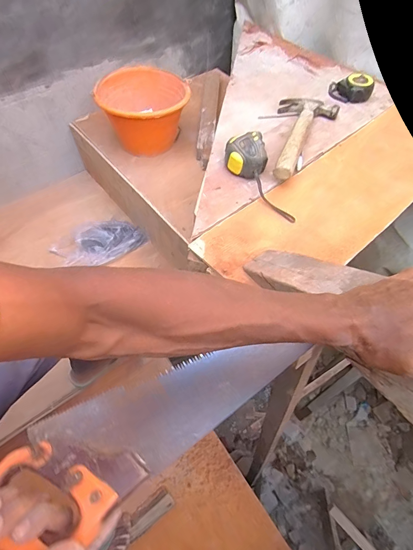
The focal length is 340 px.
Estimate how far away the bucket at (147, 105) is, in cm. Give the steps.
Edges: (92, 95), (190, 95)
Physical size ~ 27.8 cm
Size in the image = 190 - 92 = 98 px
Depth = focal length * physical size / size in the image = 340 * 27.8 / 98 = 96.4 cm
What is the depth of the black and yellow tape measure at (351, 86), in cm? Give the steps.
Edges: (328, 88), (374, 88)
Physical size ~ 10.9 cm
Size in the image = 374 - 328 = 46 px
Depth = focal length * physical size / size in the image = 340 * 10.9 / 46 = 80.6 cm
